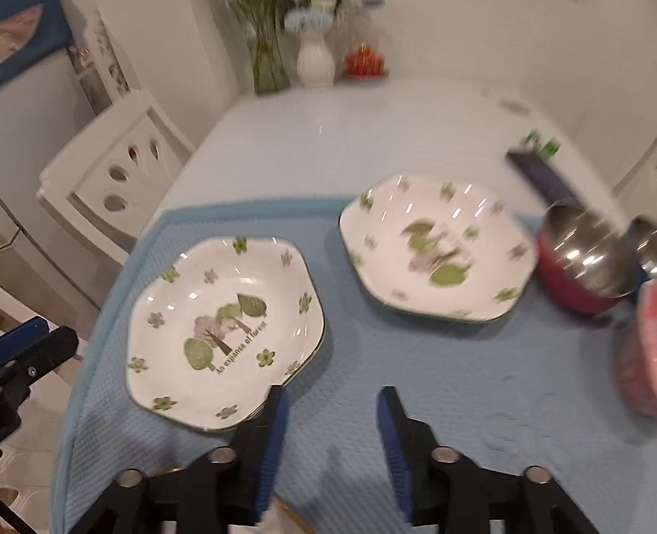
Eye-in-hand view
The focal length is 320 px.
**Question:** What's the range from the camera to the point at 399,421? Use a full sentence.
**Answer:** Along the camera's viewing axis, the point at 399,421 is 90 mm out.

**Question:** what depth is the point at 437,367 at
Use a full sentence.
**Answer:** The z-distance from the camera to the point at 437,367 is 239 mm.

**Question:** Find the distance between the point at 205,157 and the camera. Use a full sentence.
**Answer:** The point at 205,157 sits 516 mm from the camera.

